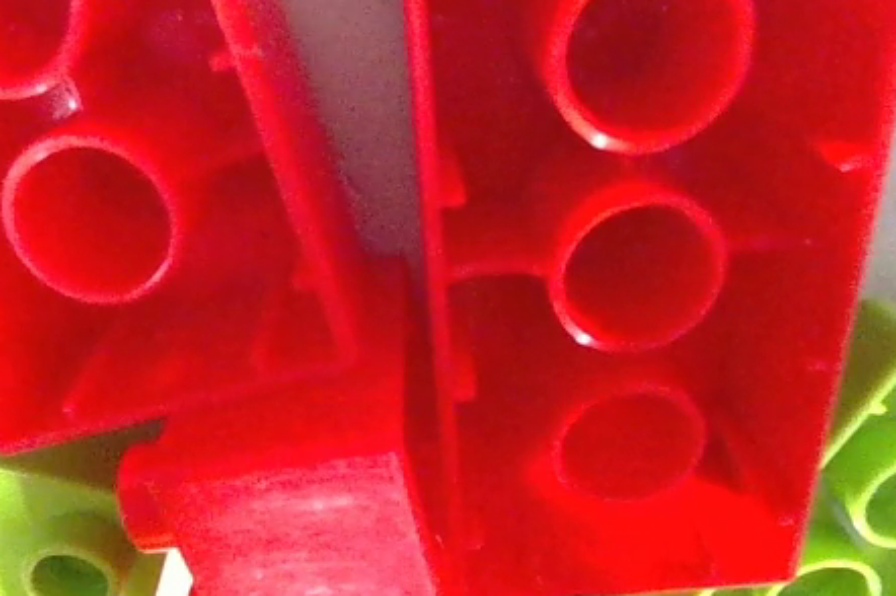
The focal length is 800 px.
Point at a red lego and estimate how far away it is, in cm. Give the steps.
Location: (661, 55)
Edges: (426, 235), (868, 235)
Apparent size = 868 - 426 = 442 px
Physical size ≈ 3.1 cm
Distance from the camera = focal length · physical size / apparent size = 800 · 3.1 / 442 = 5.6 cm
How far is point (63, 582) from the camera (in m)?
0.076
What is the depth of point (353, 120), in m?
0.074
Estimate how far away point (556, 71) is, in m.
0.052
